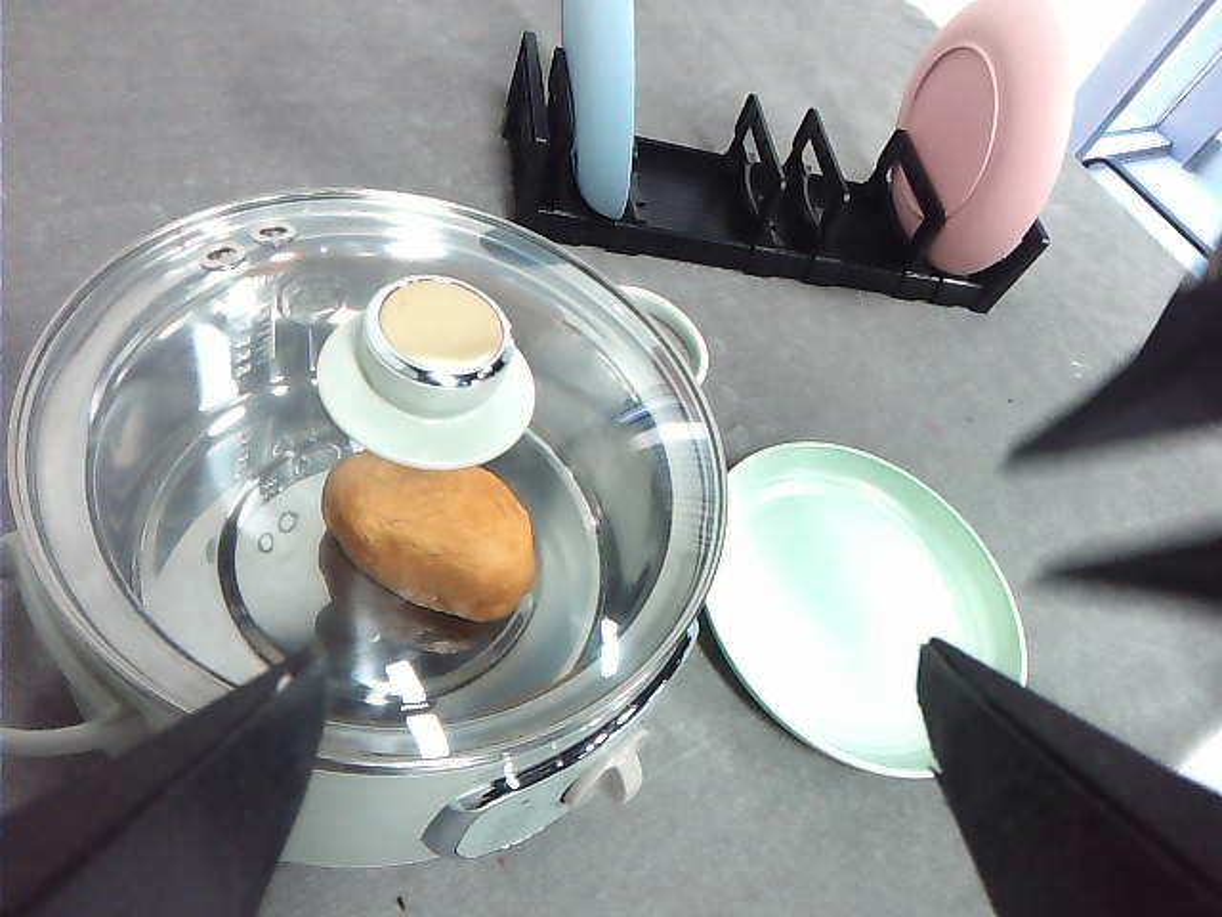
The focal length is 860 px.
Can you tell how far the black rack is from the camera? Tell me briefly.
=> The camera is 66.5 cm from the black rack.
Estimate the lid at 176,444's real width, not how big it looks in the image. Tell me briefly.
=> About 23.9 cm.
